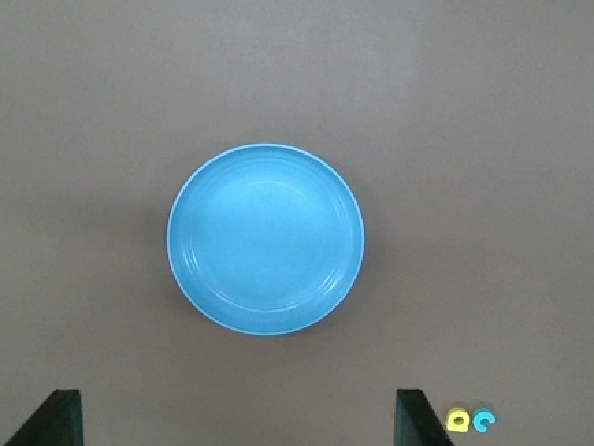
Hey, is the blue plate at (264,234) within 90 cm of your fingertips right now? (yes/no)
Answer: yes
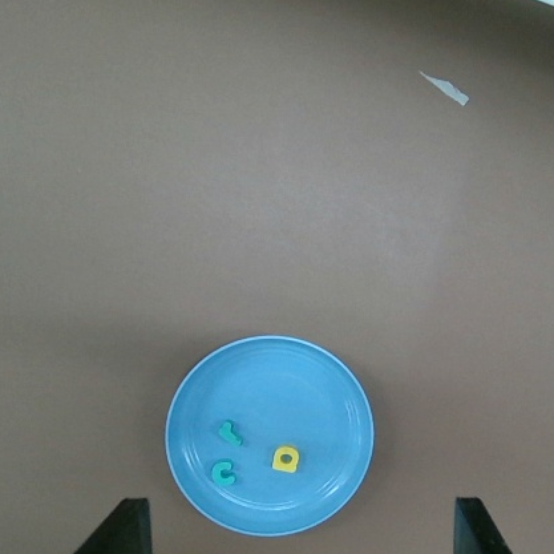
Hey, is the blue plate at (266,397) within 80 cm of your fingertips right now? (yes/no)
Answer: yes
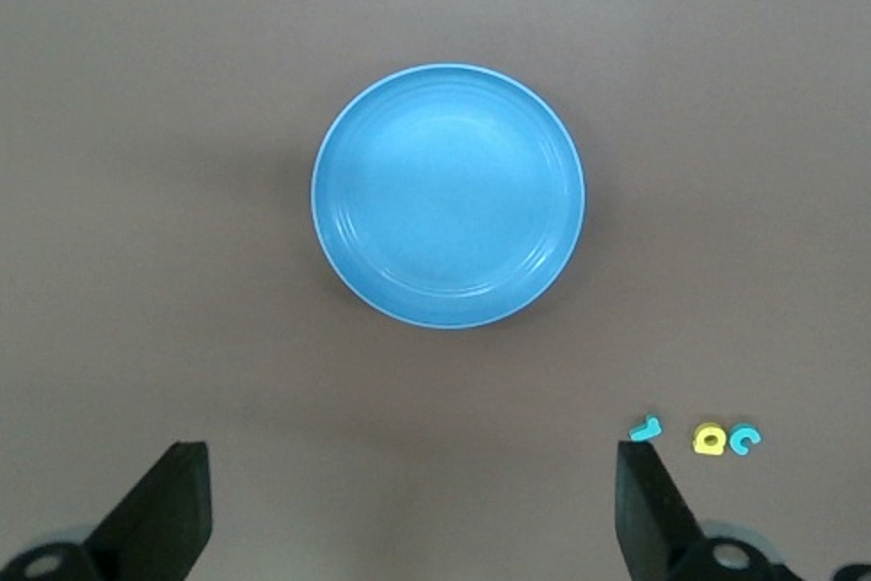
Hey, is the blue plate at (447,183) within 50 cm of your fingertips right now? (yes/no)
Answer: yes
